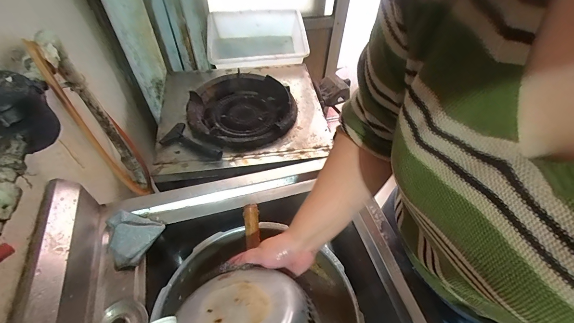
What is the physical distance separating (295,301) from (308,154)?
48.2cm

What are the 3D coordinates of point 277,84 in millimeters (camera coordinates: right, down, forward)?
(-34, -265, 970)

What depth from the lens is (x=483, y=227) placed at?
8.24 inches

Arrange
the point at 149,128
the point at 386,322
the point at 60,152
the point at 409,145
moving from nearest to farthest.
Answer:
the point at 409,145
the point at 60,152
the point at 386,322
the point at 149,128

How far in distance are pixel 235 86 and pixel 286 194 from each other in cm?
52.0

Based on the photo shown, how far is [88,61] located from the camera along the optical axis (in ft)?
2.82

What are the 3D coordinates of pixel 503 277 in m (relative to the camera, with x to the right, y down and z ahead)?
(0.156, 0.083, 0.203)

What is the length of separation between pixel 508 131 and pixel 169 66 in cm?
119.7

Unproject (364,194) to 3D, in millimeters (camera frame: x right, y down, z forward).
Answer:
(112, 47, 406)

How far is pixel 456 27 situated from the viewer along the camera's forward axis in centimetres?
19.8

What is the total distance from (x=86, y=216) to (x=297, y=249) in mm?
421

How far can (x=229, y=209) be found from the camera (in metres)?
0.60

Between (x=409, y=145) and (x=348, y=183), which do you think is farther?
(x=348, y=183)

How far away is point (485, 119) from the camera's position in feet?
0.66

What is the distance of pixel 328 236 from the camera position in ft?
1.37

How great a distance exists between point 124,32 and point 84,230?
613 millimetres

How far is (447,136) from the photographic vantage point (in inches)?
8.70

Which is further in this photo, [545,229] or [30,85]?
[30,85]

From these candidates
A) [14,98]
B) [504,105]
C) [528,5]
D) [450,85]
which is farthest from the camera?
[14,98]

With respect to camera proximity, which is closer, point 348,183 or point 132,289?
point 348,183

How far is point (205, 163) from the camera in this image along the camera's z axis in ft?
2.49

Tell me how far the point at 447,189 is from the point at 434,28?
0.407 feet

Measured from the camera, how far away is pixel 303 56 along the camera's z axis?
1060mm
